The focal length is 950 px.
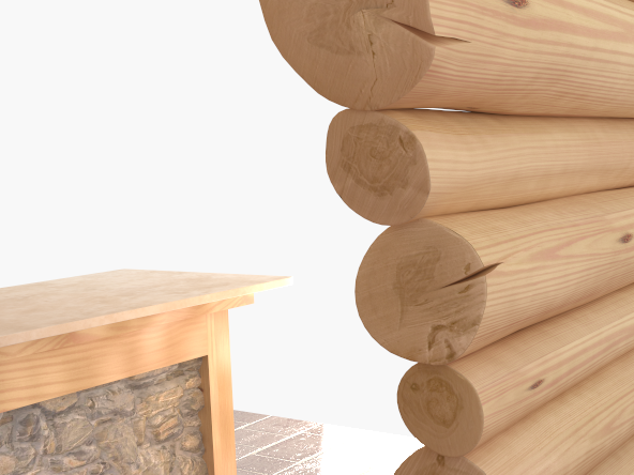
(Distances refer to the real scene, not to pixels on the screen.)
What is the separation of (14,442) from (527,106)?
228 centimetres

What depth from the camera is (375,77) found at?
264 centimetres

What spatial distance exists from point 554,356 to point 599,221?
65 cm

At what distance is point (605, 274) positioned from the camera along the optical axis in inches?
147

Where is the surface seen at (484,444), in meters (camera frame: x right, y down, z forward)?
(0.56, 0.69, 3.11)

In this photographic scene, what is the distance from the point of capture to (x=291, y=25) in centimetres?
267

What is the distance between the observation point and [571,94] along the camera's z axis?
11.6 ft

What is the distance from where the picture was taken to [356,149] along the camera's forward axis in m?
2.83

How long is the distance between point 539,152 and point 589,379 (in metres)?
1.08

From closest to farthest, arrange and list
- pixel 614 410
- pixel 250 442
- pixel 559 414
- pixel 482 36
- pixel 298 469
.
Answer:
1. pixel 482 36
2. pixel 559 414
3. pixel 614 410
4. pixel 298 469
5. pixel 250 442

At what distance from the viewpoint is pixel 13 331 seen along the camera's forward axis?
3.36 m

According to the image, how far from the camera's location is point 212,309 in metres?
4.32

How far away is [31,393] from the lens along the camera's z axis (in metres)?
3.54

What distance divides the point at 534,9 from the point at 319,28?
76 cm

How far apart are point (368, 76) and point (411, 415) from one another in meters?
1.10

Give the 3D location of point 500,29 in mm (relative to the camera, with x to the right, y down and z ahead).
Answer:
(531, -600, 2806)

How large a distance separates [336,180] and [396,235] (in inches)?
10.1

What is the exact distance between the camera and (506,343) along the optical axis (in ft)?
10.7

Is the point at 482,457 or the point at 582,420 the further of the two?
the point at 582,420

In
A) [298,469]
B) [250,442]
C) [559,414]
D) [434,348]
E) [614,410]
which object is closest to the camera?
[434,348]

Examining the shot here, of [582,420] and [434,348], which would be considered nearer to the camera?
[434,348]

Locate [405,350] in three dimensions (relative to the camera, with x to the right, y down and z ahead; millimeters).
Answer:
(279, 357, 2987)

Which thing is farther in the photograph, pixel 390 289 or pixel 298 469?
pixel 298 469
